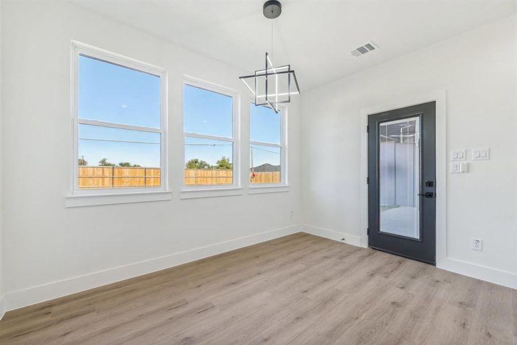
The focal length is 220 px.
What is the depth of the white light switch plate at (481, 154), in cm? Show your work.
Endpoints: (471, 154), (489, 154)
Actual size ~ 20.7 cm
Size in the image = 489 - 471 = 18 px
Depth = focal length * actual size / size in the image = 220 * 20.7 / 18 = 253.0 cm
